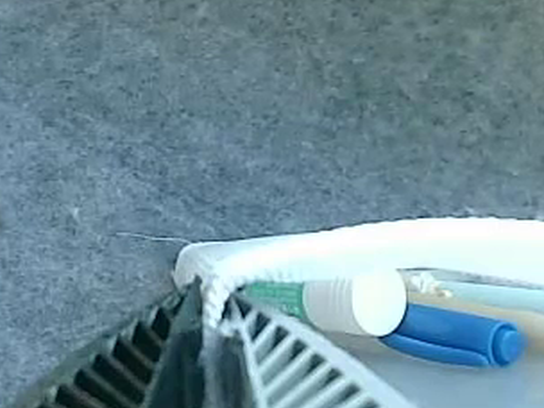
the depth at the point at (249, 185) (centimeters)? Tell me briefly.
The point at (249, 185) sits 32.0 cm from the camera.

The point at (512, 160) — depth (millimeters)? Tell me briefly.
The camera is separated from the point at (512, 160) by 337 mm.

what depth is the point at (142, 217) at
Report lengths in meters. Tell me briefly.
The distance from the camera to the point at (142, 217) is 0.310 m.

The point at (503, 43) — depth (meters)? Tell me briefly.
Looking through the camera, the point at (503, 43) is about 0.355 m away.

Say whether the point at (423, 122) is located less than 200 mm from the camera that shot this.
no

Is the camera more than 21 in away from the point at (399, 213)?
no

